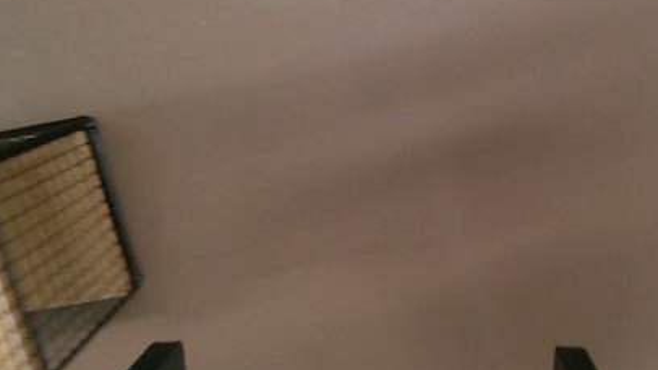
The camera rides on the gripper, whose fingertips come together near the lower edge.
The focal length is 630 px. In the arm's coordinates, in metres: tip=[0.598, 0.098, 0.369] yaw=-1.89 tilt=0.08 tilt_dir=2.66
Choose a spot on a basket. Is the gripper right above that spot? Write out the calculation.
Basket: at (8, 262)
Spot straight below the gripper: (405, 119)
Offset right in the image ≈ -0.271 m
Offset up in the image ≈ -0.074 m
Image right, in the arm's axes = (cos(yaw), sin(yaw)) = (cos(-1.89), sin(-1.89)) = (-0.314, -0.949)
Image up, in the arm's axes = (-sin(yaw), cos(yaw)) = (0.949, -0.314)
Move = offset right × image right + offset up × image up = -0.271 × (-0.314, -0.949) + (-0.074) × (0.949, -0.314) = (0.015, 0.280) m
Goal = tip + move = (0.598, 0.098) + (0.015, 0.280) = (0.613, 0.378) m
Length of the move = √(0.015² + 0.280²) = 0.280 m
Lined up (within 0.02 m)? 0.280 ≥ 0.02, so no
